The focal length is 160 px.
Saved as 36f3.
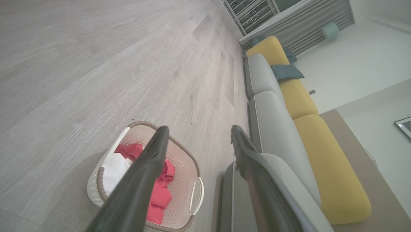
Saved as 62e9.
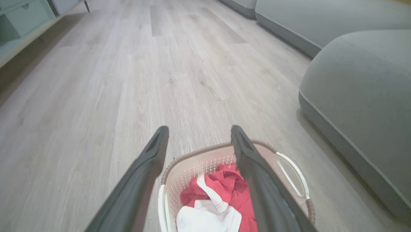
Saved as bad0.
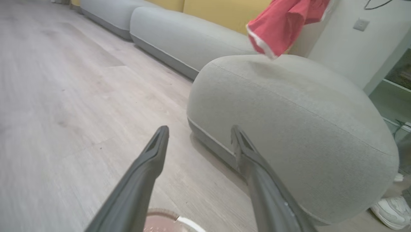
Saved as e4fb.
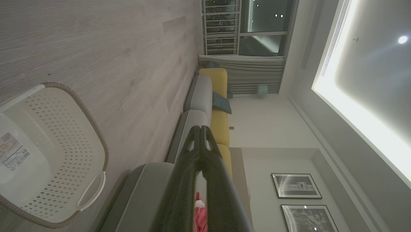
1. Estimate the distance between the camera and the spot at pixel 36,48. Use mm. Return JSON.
{"value_mm": 416}
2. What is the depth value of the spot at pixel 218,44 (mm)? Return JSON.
{"value_mm": 4267}
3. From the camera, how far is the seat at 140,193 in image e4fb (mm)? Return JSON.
{"value_mm": 683}
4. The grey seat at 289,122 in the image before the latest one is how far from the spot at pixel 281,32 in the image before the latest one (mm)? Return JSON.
{"value_mm": 246}
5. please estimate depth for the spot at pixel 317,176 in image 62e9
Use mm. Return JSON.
{"value_mm": 509}
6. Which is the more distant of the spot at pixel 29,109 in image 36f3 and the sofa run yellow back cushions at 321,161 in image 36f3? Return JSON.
{"value": "sofa run yellow back cushions at 321,161 in image 36f3"}
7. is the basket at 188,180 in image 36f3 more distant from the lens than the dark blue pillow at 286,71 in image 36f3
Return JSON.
{"value": false}
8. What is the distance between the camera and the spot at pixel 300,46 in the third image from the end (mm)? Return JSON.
{"value_mm": 1106}
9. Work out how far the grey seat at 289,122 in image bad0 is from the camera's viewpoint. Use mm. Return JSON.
{"value_mm": 383}
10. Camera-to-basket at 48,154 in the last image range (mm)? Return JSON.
{"value_mm": 436}
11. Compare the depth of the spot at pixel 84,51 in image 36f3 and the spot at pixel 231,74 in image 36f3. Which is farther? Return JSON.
{"value": "spot at pixel 231,74 in image 36f3"}
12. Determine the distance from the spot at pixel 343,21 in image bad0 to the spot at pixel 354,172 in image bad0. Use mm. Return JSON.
{"value_mm": 1750}
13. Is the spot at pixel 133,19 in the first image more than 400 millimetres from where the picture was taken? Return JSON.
{"value": true}
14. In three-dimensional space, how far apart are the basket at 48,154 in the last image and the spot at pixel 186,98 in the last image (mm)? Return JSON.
{"value_mm": 2061}
